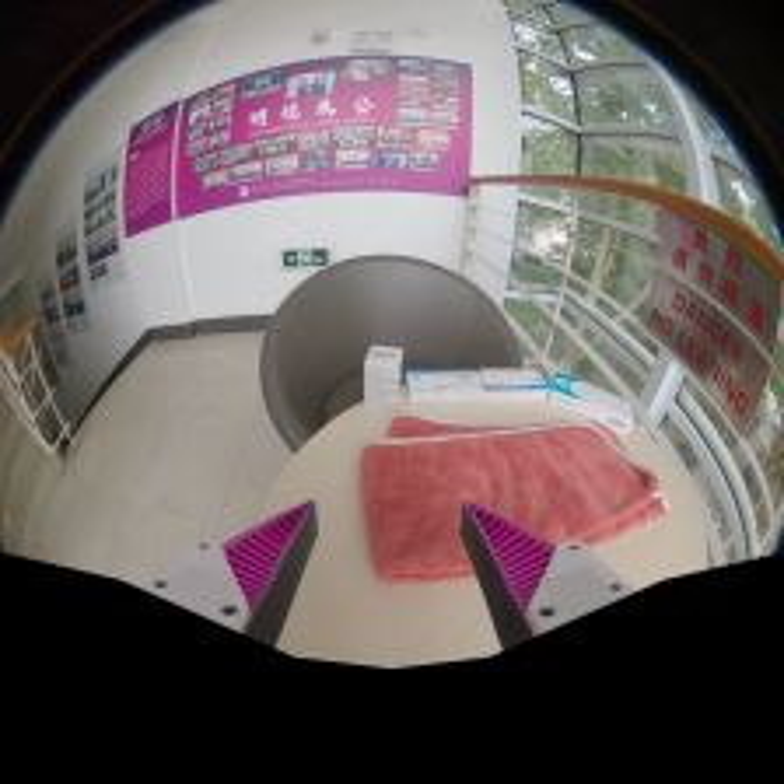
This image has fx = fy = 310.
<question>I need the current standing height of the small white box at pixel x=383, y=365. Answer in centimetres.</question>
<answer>It's 6.8 cm tall.</answer>
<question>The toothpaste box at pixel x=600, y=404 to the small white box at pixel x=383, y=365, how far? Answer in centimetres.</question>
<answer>Around 34.0 cm, point to point.</answer>
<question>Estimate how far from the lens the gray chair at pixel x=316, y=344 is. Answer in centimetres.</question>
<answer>92.2 cm.</answer>
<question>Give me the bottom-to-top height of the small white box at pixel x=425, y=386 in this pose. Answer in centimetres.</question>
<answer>I'd say 1.6 cm.</answer>
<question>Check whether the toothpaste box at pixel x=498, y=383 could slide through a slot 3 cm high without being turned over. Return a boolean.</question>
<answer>True</answer>
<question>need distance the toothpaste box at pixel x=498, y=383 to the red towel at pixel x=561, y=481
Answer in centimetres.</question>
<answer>Close to 18.6 cm.</answer>
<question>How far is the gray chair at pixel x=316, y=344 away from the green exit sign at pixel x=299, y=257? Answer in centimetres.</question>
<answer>140.8 cm</answer>
